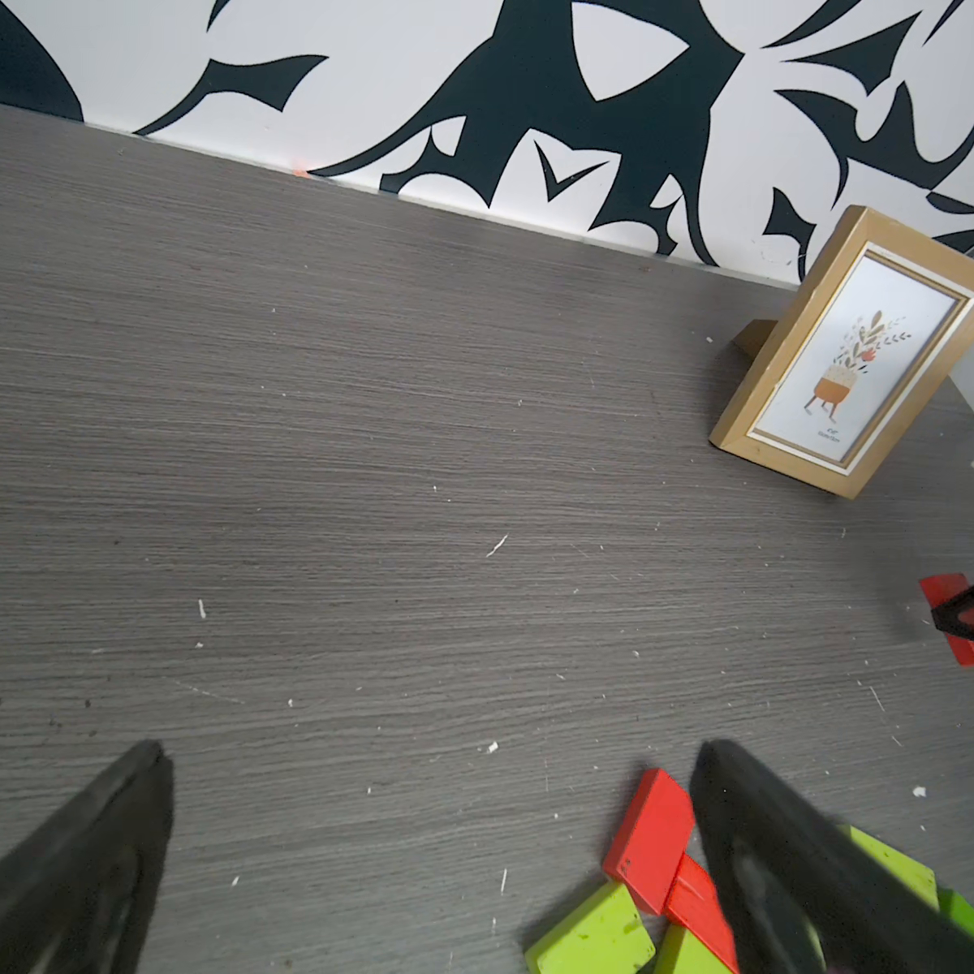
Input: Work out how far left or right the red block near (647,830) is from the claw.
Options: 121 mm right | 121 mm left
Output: 121 mm right
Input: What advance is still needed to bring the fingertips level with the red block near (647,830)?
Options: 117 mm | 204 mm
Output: 117 mm
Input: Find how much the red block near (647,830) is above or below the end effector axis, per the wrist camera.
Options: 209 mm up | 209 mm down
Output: 209 mm down
